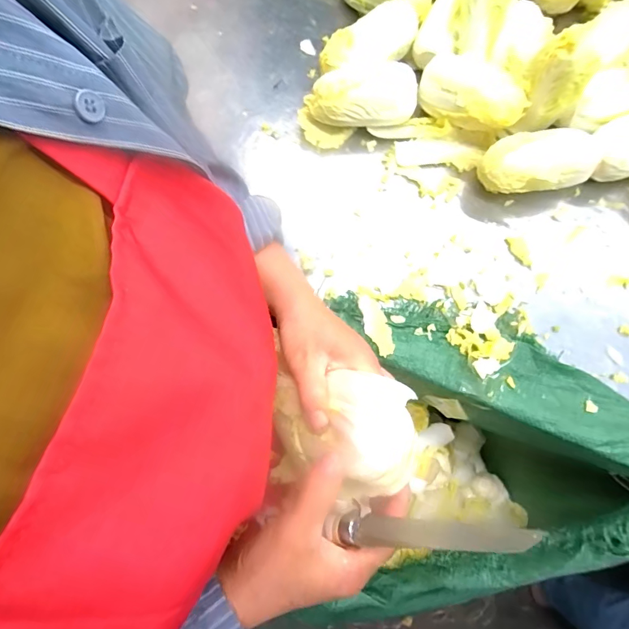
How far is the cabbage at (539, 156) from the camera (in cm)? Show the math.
Opposite edges: (476, 168), (602, 154)
True span ≈ 15.9 cm
Span in pixels = √((602 - 476)² + (168 - 154)²) = 127 px
Focal length ≈ 410 px
Distance = focal length · true span / span in pixels = 410 · 15.9 / 127 = 51.3 cm
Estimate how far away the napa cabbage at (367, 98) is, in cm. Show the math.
Opposite edges: (304, 99), (417, 94)
True span ≈ 14.5 cm
Span in pixels = √((417 - 304)² + (99 - 94)²) = 113 px
Distance = focal length · true span / span in pixels = 410 · 14.5 / 113 = 52.6 cm
